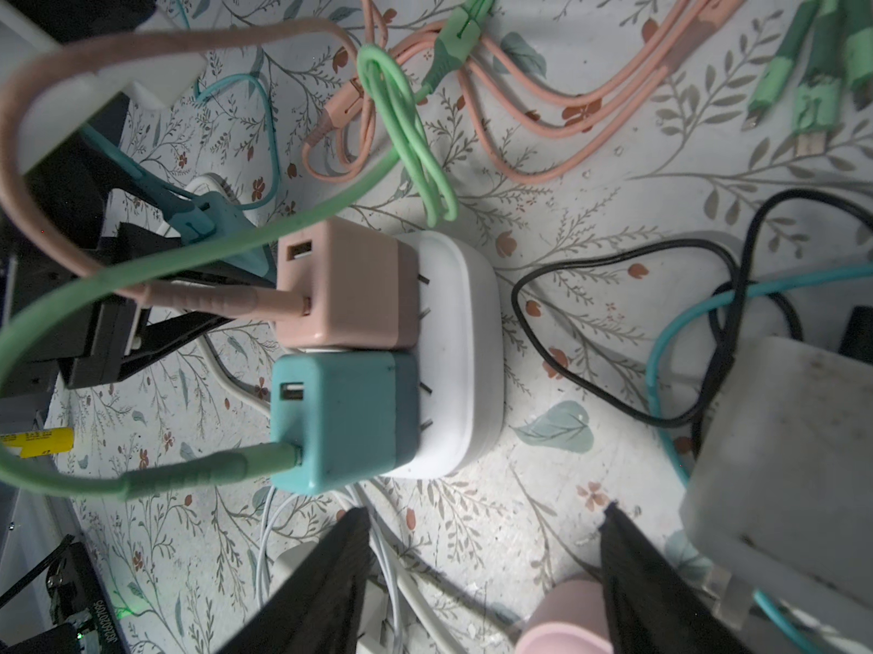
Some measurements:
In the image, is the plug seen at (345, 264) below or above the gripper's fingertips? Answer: above
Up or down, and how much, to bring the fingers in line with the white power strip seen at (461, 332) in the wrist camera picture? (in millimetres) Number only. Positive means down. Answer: -18
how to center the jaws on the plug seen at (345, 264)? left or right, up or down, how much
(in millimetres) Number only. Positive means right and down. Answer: (-44, -48)
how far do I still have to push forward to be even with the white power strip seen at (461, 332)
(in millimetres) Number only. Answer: 64
